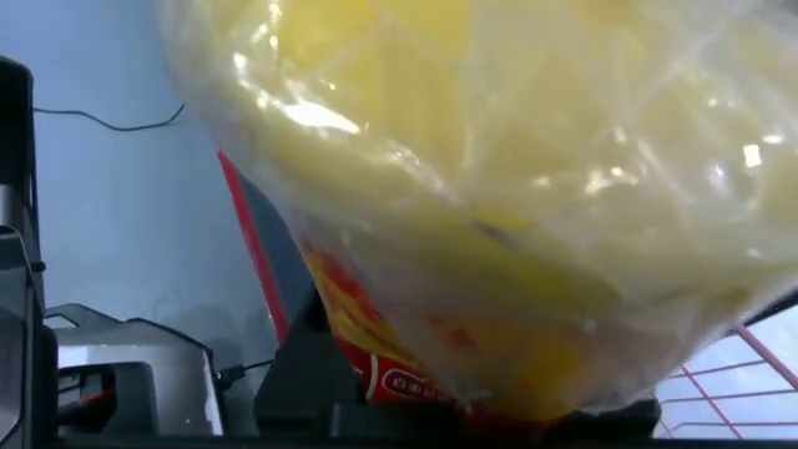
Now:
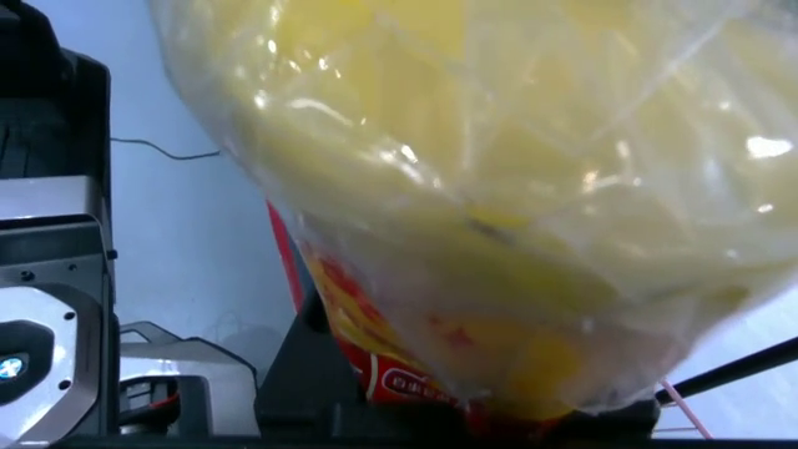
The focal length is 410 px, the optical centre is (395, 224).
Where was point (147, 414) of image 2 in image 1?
[77, 412]
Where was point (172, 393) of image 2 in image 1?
[109, 385]
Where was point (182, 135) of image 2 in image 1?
[123, 103]
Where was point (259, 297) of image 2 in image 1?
[216, 274]
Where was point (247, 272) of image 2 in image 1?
[201, 247]
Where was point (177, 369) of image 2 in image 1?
[113, 356]
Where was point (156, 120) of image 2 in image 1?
[92, 88]
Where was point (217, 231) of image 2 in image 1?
[165, 204]
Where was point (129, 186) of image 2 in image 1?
[60, 159]
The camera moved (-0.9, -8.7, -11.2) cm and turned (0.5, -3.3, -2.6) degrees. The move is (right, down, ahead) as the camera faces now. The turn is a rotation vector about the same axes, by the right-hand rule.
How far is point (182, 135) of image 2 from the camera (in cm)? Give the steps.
In image 1: (123, 103)
Lens distortion: small
Corrected for the turn = (123, 103) rotated by (-0.5, 3.3, 2.6) degrees = (162, 100)
Shift in y = 100 - 135 = -35 px
Pixels from centre = 100 - 224 = -124 px
Depth = (focal length · move down - pixels from centre · move ahead) / shift = (410 · (-8.7) - (-124) · (-11.2)) / (-35) = (-3567 - 1388.8) / (-35) = -4955.8 / (-35) = 141.6 cm
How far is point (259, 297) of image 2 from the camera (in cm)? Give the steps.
In image 1: (216, 274)
Lens distortion: small
Corrected for the turn = (216, 274) rotated by (-0.5, 3.3, 2.6) degrees = (241, 269)
Shift in y = 269 - 297 = -28 px
Pixels from centre = 269 - 224 = 45 px
Depth = (focal length · move down - pixels from centre · move ahead) / shift = (410 · (-8.7) - 45 · (-11.2)) / (-28) = (-3567 - (-504)) / (-28) = -3063 / (-28) = 109.4 cm
